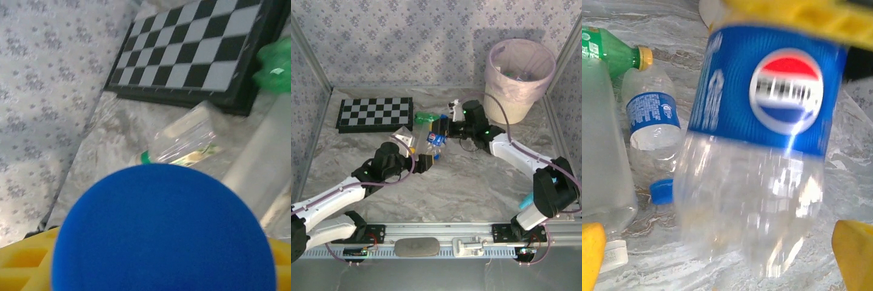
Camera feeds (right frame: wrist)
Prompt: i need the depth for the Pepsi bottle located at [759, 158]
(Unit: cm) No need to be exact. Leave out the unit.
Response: 9

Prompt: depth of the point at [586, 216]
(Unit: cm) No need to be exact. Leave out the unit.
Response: 17

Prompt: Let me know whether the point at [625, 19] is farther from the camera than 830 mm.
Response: Nope

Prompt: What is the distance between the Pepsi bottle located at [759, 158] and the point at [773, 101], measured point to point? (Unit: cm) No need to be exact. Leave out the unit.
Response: 2

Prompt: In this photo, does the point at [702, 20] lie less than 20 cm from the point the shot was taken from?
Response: Nope

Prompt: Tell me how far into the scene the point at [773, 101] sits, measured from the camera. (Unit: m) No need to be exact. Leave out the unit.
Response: 0.09

